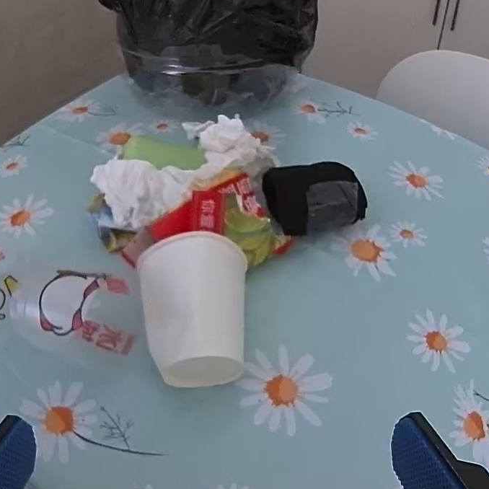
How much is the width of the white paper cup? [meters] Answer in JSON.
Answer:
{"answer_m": 0.067}
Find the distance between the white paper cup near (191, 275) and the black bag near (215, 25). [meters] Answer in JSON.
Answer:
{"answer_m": 0.269}
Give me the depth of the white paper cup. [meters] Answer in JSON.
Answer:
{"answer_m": 0.290}
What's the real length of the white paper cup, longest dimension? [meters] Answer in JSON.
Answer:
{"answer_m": 0.105}
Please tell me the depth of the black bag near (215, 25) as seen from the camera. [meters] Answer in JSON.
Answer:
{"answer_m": 0.381}
